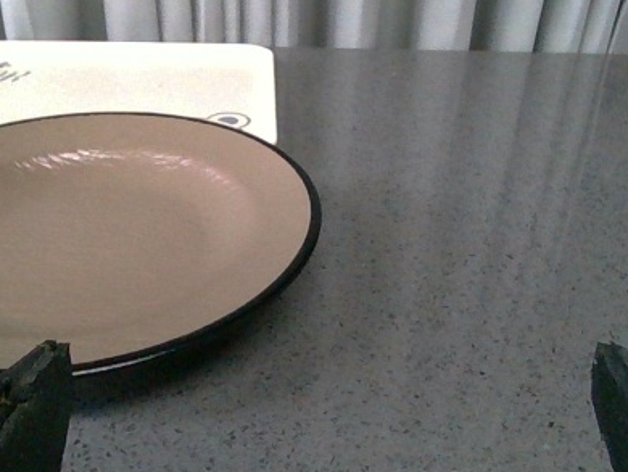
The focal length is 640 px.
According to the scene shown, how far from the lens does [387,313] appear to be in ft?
1.03

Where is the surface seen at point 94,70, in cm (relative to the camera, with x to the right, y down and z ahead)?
(-21.4, -16.2, 60.5)

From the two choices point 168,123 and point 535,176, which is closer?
point 168,123

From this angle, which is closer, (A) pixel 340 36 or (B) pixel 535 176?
(B) pixel 535 176

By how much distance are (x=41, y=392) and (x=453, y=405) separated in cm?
20.8

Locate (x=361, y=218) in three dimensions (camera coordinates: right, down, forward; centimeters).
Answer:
(2.8, -1.1, 39.3)

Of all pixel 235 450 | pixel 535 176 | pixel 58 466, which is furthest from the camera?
pixel 535 176

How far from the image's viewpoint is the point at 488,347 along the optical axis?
0.976 ft

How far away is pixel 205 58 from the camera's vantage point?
2.060 feet

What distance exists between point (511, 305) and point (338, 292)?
0.280 feet

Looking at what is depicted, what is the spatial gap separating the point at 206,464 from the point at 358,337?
3.77 inches

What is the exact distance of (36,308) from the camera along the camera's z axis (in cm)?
28.1

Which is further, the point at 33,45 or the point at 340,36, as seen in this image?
the point at 340,36

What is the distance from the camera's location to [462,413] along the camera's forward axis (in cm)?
26.2

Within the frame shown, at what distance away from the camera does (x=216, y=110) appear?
52.8 cm

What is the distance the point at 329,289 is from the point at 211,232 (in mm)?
66

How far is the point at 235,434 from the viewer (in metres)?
0.24

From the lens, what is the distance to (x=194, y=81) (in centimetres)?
58.7

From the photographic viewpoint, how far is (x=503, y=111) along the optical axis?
565 mm

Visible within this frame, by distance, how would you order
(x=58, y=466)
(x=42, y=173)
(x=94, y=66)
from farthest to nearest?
1. (x=94, y=66)
2. (x=42, y=173)
3. (x=58, y=466)

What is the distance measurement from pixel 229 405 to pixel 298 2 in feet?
1.78

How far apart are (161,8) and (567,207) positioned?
0.47m

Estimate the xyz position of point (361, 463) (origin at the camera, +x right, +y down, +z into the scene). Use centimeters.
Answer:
(1.7, 8.3, 23.8)
